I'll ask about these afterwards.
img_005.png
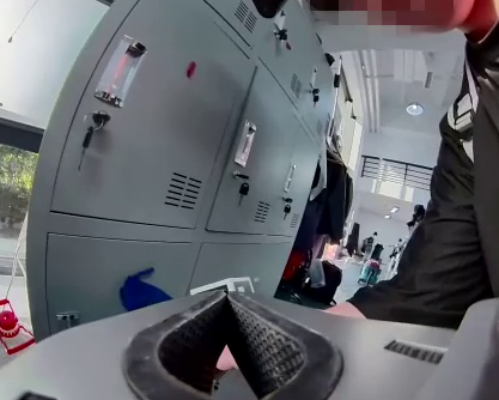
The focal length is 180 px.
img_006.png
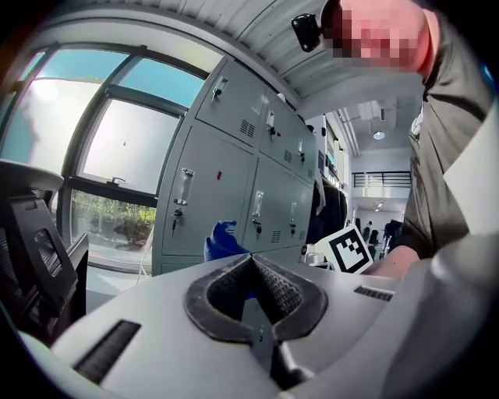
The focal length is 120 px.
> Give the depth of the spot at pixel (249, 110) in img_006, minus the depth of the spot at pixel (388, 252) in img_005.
-163.9 inches
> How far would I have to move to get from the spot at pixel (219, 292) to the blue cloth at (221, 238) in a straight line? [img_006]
3.6 inches
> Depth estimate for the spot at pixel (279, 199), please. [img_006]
23.0 inches
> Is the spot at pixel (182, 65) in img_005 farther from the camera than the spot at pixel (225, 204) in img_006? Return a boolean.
false
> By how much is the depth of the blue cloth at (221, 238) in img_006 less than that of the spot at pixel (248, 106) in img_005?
9.8 inches
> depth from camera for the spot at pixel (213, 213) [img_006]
15.2 inches
